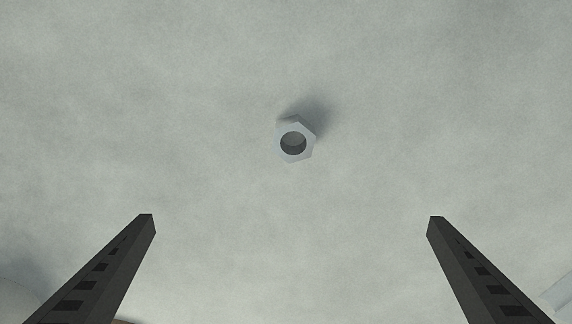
depth check: the spot at x=440, y=105 vs the spot at x=278, y=203, which is farther
Reply in plain English.
Answer: The spot at x=278, y=203, it's more distant.
depth check: the spot at x=127, y=117 vs the spot at x=455, y=302, which is farther
Reply in plain English.
Answer: The spot at x=455, y=302, it's more distant.
Depth comparison between the spot at x=492, y=208 and the spot at x=423, y=104: which is farther? Reply in plain English.
Answer: the spot at x=492, y=208
the nut at x=293, y=150 further than 0.2 m from cam
Answer: No
